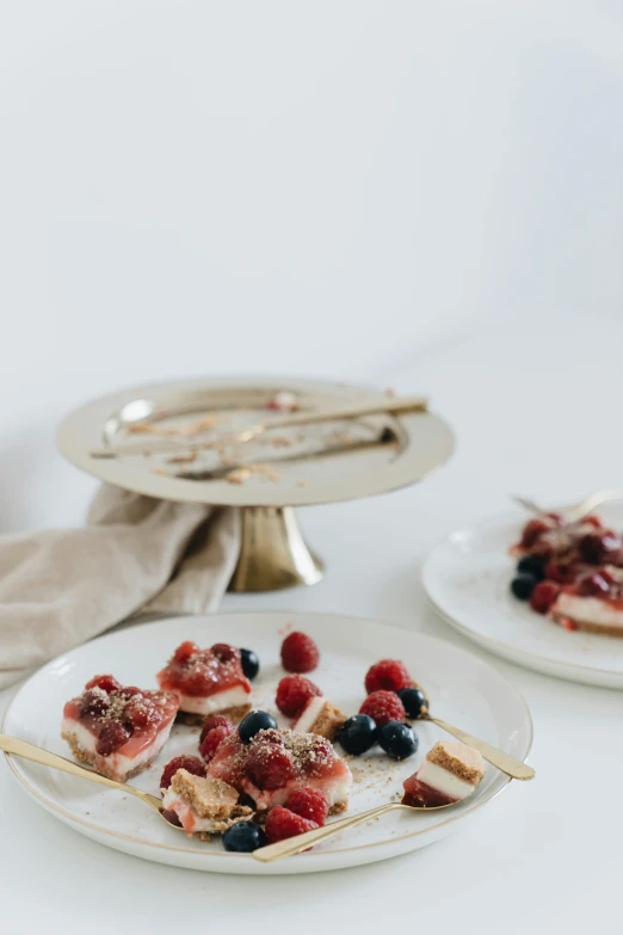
Q: Estimate the distance between the camera and the cheesecake square with berry topping at pixel (282, 767). I need it in centimetres.
A: 80.6 cm
Q: Please report the distance between the lens and the gold pedestal stand at pixel (273, 552). I need it in centimetres.
A: 107.3 cm
Q: Is it more than 73 cm from the camera to the spot at pixel (45, 68)? (Y/N)
A: Y
Q: Estimate, in the real 3D scene, the distance from the gold pedestal stand at pixel (273, 552) to the cheesecake square with berry topping at pixel (282, 767). I need it in centimetres.
A: 28.1 cm
